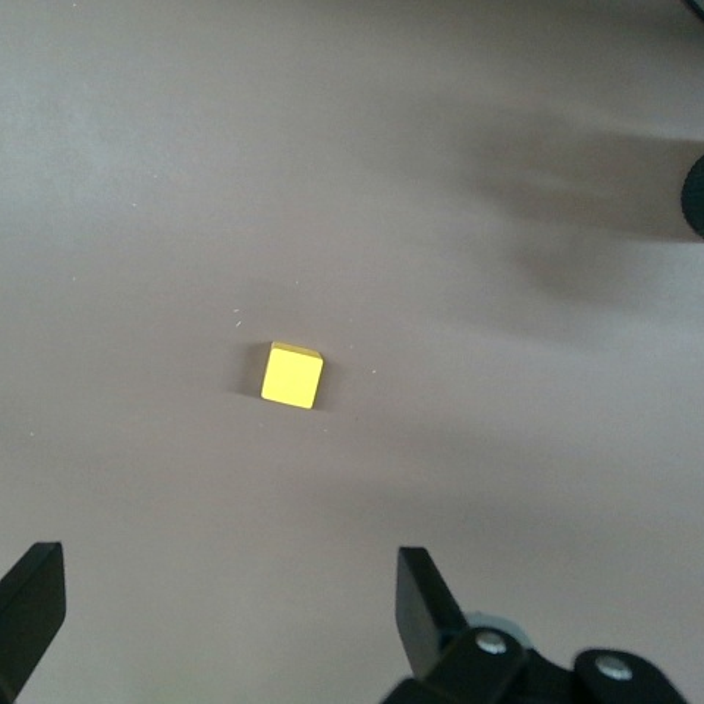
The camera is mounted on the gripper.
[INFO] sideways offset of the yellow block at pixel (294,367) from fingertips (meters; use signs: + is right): 0.034
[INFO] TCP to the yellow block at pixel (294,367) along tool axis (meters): 0.376
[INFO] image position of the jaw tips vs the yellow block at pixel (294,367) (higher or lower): lower
